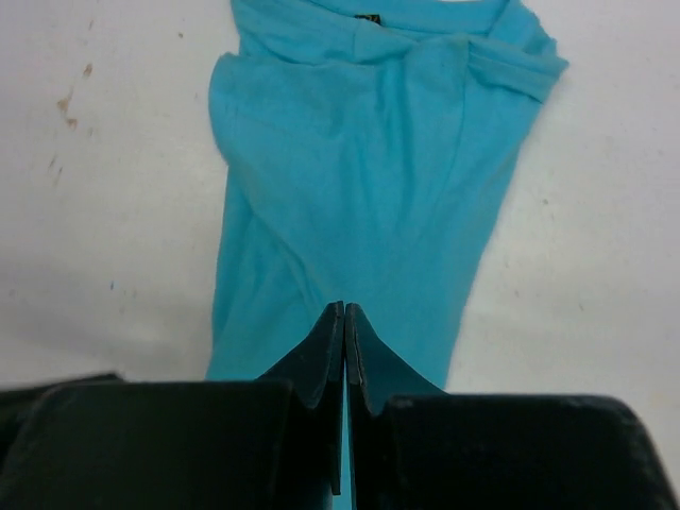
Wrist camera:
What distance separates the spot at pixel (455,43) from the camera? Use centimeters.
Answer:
25.5
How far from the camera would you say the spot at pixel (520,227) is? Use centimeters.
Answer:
27.7
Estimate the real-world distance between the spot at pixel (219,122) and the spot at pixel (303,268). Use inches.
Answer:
4.3
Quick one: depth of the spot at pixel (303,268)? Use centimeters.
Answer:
27.9
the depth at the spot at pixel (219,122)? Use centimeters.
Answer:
26.8
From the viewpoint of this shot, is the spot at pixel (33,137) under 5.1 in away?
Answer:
nope
